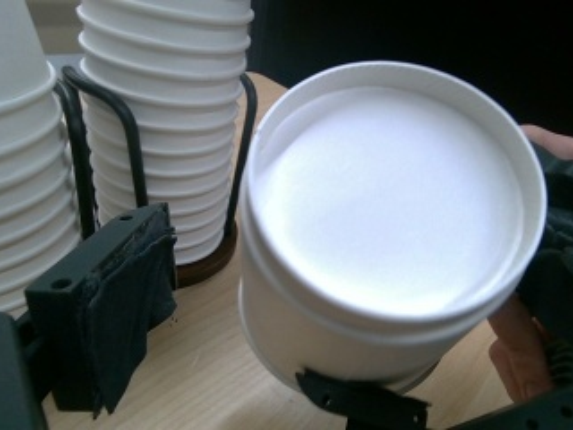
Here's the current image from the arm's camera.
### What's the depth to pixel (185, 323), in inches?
I'd estimate 9.7 inches.

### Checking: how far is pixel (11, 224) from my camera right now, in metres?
Depth: 0.166 metres.

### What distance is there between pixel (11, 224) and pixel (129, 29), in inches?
Around 3.9 inches.

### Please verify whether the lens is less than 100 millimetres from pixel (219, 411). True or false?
false

